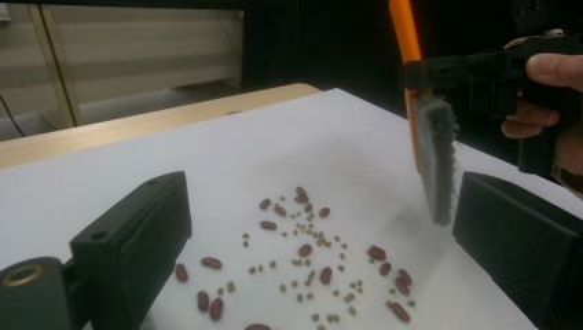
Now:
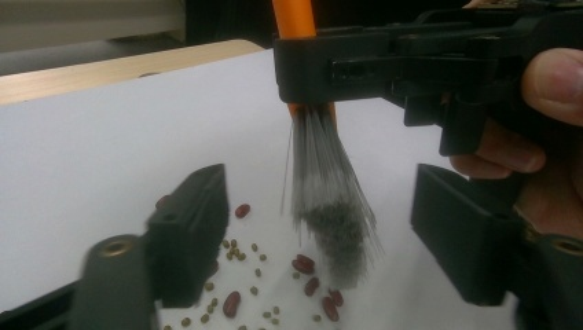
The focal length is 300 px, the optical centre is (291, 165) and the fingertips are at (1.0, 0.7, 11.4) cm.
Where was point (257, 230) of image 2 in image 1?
[338, 226]
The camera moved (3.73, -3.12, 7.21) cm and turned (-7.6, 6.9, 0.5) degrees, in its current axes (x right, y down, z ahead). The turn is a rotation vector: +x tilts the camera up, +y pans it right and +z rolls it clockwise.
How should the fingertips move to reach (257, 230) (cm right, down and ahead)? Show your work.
Match in image 1: (338, 226)
Lens distortion: small
Corrected for the turn = (338, 226) rotated by (7.6, -6.9, -0.5) degrees = (301, 185)
Disparity in y = 185 - 230 = -45 px
Pixels from centre = 185 - 165 = 20 px
Depth = (focal length * move down - pixels from centre * move ahead) / disparity = (300 * (-3.12) - 20 * 7.21) / (-45) = (-936 - 144.2) / (-45) = -1080.2 / (-45) = 24.0 cm
Right of the camera = (x - centre x) * depth / focal length = (257 - 291) * 24.0 / 300 = -2.7 cm
Down from the camera = (y - centre y) * depth / focal length = (230 - 165) * 24.0 / 300 = 5.2 cm
From the fingertips = (right, down, depth) - fingertips = (-2.7, 5.2, 24.0) - (1.0, 0.7, 11.4) = (-3.7, 4.5, 12.6) cm
Would closing now pinch that exact spot? no
